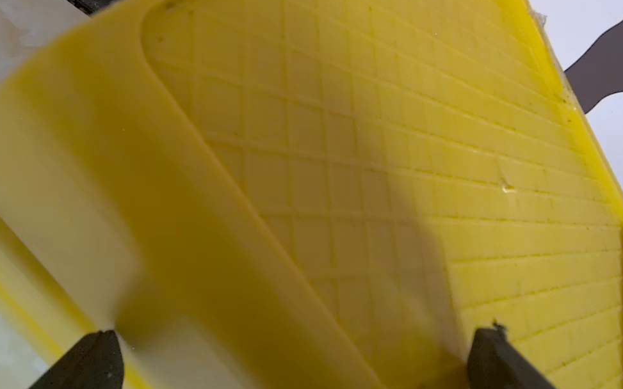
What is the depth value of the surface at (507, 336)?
13.0 centimeters
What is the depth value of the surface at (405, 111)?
11.5 centimeters
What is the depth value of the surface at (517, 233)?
14.9 centimeters
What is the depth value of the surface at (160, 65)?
6.5 centimeters
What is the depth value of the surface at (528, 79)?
19.9 centimeters
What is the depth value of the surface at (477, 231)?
13.0 centimeters
